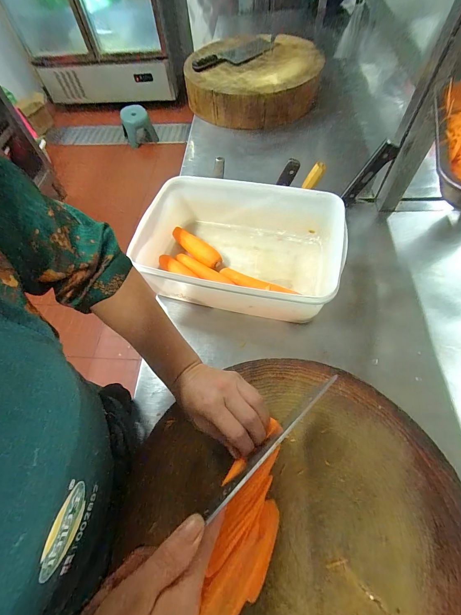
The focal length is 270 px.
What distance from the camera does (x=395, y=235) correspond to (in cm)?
65.6

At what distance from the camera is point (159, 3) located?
1691 mm

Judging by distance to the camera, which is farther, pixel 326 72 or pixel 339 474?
pixel 326 72

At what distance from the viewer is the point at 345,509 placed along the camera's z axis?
1.038ft

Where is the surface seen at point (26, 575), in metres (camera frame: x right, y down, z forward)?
(-0.126, 0.166, 0.169)

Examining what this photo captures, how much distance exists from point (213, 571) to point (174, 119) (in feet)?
8.832

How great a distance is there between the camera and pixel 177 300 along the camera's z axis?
0.577 meters

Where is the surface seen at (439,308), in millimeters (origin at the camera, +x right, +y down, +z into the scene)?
(416, 1, 548)

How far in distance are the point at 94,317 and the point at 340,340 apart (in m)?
0.572

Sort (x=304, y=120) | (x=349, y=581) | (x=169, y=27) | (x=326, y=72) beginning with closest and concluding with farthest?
1. (x=349, y=581)
2. (x=326, y=72)
3. (x=304, y=120)
4. (x=169, y=27)

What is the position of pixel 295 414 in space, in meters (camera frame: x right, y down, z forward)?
(0.087, 0.144, 0.367)

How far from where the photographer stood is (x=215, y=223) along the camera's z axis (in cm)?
67.5

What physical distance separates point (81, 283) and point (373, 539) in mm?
430

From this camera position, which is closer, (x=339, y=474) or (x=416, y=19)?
(x=339, y=474)

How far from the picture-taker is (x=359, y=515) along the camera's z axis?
31.2cm

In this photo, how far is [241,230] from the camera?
0.665 meters

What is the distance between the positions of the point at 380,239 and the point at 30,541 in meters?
0.756

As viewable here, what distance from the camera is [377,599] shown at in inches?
10.91

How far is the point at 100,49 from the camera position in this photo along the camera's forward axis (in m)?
1.966

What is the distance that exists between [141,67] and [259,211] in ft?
7.579

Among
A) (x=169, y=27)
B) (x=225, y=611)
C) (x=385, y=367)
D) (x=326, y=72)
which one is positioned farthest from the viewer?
(x=169, y=27)

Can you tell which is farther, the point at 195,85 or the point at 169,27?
the point at 169,27

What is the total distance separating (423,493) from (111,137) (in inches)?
113.93
